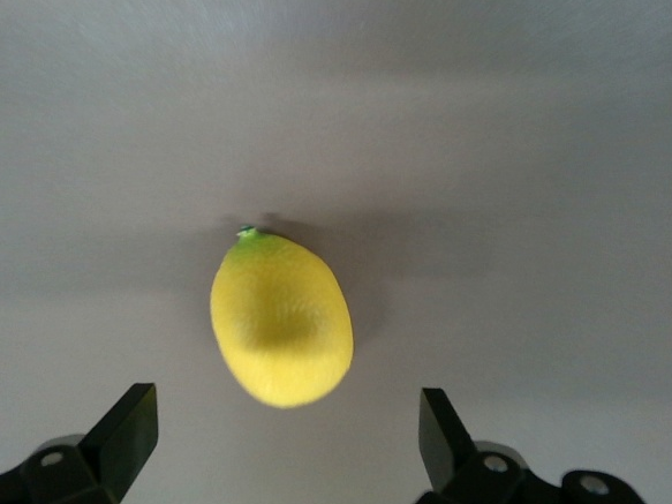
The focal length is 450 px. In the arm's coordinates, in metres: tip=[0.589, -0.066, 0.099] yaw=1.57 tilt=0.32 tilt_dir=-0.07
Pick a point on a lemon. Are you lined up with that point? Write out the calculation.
Lemon: pixel (282, 321)
Where the gripper would land: (295, 347)
Offset right in the image ≈ -0.005 m
Offset up in the image ≈ 0.011 m
Image right, in the arm's axes = (cos(yaw), sin(yaw)) = (cos(1.57), sin(1.57)) = (0.001, 1.000)
Image up, in the arm's axes = (-sin(yaw), cos(yaw)) = (-1.000, 0.001)
Move = offset right × image right + offset up × image up = -0.005 × (0.001, 1.000) + 0.011 × (-1.000, 0.001) = (-0.011, -0.005) m
Target = tip + move = (0.589, -0.066) + (-0.011, -0.005) = (0.578, -0.071) m
Length of the move = √((-0.011)² + (-0.005)²) = 0.012 m
Lined up (within 0.02 m)? 0.012 < 0.02, so yes
